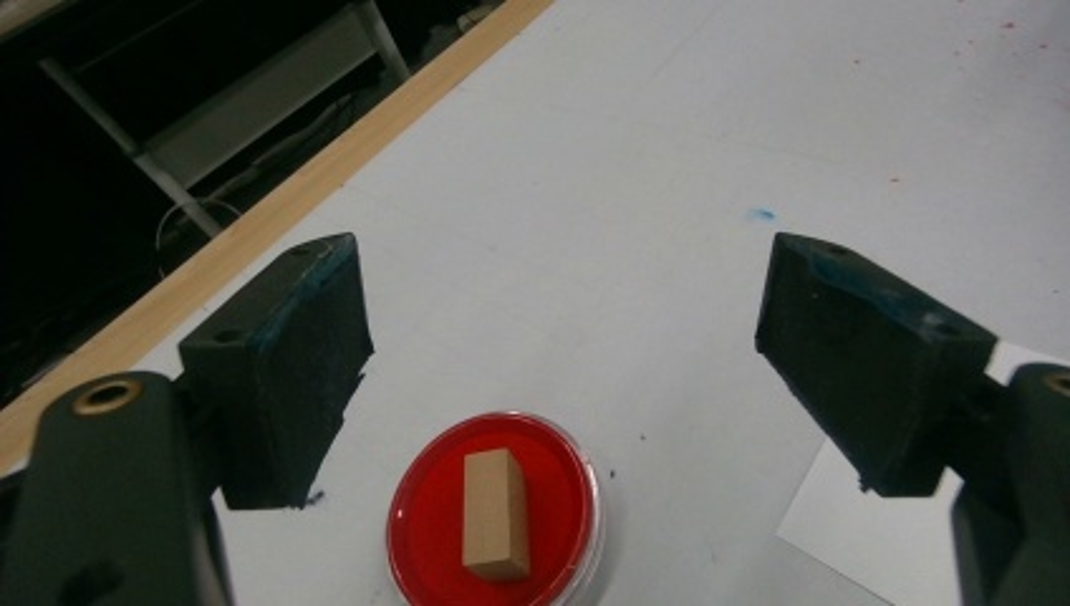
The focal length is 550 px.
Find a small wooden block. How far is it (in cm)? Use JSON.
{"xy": [495, 561], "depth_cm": 15.8}
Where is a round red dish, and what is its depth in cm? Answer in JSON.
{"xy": [425, 523], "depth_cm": 19.7}
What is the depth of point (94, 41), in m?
1.227
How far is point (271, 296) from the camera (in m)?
0.080
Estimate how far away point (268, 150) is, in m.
1.589
